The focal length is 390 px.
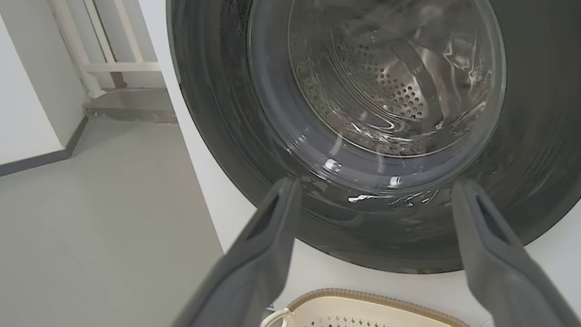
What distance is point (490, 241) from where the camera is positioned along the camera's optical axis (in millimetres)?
73

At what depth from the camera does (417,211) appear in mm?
427

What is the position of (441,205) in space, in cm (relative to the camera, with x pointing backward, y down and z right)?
(-41.1, 4.8, 16.5)

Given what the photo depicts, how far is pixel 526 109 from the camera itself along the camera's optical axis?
311 millimetres

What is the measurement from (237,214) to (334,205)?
0.623ft

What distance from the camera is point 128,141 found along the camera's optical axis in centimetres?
165.6

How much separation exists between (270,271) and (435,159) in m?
0.386

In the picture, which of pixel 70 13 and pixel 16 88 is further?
pixel 70 13

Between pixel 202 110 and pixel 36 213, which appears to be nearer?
pixel 202 110

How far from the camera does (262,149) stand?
1.671ft

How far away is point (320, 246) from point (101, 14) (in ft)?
5.067

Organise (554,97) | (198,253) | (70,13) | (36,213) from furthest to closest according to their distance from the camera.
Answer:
1. (70,13)
2. (36,213)
3. (198,253)
4. (554,97)

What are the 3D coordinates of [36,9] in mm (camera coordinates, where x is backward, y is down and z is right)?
(-1562, -581, -950)

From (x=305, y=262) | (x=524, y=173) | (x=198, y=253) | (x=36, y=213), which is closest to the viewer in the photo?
(x=524, y=173)

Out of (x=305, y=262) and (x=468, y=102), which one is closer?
(x=468, y=102)

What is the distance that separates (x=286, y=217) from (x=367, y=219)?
389 mm

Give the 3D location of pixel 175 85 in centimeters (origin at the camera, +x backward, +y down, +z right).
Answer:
(-54.7, -10.6, -15.3)

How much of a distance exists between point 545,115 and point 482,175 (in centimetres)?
9.5

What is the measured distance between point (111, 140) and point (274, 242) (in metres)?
1.760

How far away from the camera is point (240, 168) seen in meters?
0.527

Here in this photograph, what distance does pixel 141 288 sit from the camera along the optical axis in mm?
867

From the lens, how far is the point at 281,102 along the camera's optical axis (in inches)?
19.70

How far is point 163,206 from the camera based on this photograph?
3.759 ft
